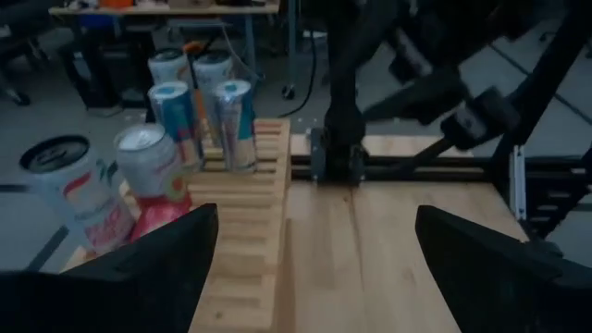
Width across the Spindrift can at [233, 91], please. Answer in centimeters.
4.8
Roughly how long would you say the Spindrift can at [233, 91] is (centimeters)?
13.6
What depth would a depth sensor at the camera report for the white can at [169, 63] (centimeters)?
44.3
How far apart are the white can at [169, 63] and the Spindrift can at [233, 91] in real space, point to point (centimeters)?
12.4
